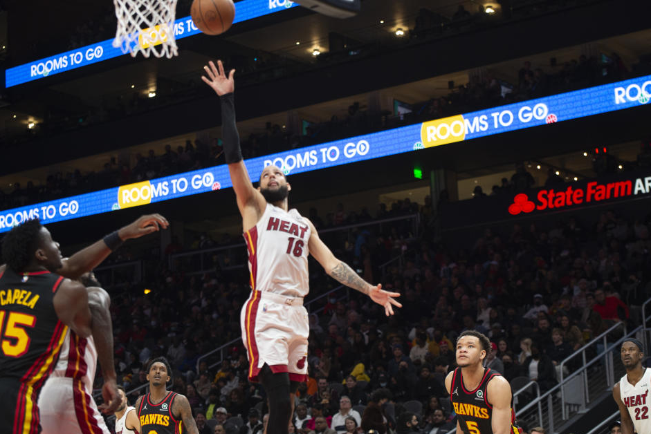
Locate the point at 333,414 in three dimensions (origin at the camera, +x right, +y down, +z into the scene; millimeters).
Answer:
(138, 3288, 14201)

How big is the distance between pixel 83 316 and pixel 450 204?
18357mm

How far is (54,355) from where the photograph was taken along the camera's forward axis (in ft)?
16.8

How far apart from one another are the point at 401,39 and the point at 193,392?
13649mm

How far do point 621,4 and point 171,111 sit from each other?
47.0ft

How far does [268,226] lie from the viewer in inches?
236

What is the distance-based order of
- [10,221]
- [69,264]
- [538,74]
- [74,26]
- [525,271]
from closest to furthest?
1. [69,264]
2. [525,271]
3. [538,74]
4. [10,221]
5. [74,26]

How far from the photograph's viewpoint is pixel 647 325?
15.8 metres

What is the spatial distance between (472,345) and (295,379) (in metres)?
2.18

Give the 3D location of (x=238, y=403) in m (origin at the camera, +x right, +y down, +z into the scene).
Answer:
(-1.60, 3.42, 15.67)

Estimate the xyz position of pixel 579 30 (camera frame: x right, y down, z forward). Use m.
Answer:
(6.34, -4.66, 21.29)

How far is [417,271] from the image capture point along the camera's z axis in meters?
19.6

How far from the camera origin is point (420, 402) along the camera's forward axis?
13.7 metres

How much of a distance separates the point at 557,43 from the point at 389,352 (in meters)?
10.1

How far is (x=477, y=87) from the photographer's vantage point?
21.9m

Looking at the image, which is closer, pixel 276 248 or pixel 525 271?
pixel 276 248

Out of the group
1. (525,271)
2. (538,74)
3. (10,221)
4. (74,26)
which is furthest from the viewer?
(74,26)

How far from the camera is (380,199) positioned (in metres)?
29.2

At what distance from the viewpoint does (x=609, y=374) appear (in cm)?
1339

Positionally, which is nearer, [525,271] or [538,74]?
[525,271]

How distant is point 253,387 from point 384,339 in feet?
8.85

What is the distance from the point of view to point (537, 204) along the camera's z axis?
68.8 feet

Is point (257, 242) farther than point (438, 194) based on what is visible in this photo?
No
